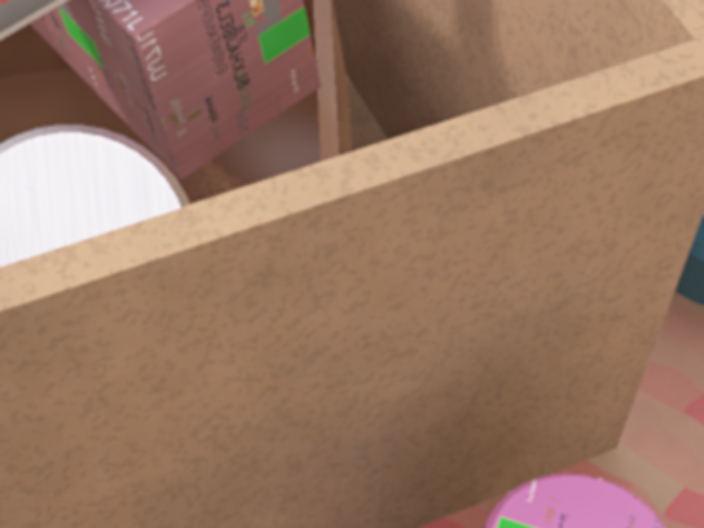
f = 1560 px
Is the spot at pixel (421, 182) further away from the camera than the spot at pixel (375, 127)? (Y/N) N
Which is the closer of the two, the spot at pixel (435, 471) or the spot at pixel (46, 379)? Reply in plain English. That would be the spot at pixel (46, 379).
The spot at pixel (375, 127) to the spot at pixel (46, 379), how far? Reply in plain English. It comes to 12.9 in.
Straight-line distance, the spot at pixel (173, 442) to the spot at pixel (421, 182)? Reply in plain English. Around 4.5 in, point to point.
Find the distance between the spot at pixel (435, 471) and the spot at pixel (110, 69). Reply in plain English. Estimated: 7.4 in.
